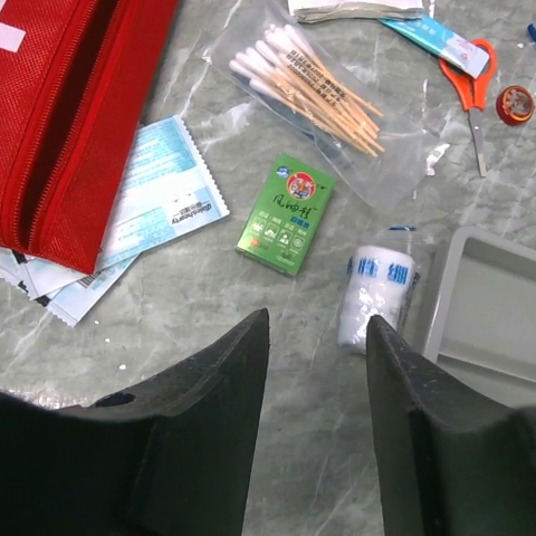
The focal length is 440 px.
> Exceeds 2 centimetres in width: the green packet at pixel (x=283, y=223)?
Yes
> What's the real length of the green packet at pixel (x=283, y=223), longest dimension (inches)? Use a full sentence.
At its longest, the green packet at pixel (x=283, y=223) measures roughly 2.3 inches.
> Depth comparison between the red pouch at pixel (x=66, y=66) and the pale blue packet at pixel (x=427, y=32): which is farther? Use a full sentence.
Given the red pouch at pixel (x=66, y=66) and the pale blue packet at pixel (x=427, y=32), the farther one from the lens is the pale blue packet.
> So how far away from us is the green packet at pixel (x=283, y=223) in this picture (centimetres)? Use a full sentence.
From the viewpoint of this photo, the green packet at pixel (x=283, y=223) is 23.2 centimetres away.
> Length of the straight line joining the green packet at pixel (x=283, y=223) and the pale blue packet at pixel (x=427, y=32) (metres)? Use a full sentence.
The Euclidean distance from the green packet at pixel (x=283, y=223) to the pale blue packet at pixel (x=427, y=32) measures 0.160 metres.
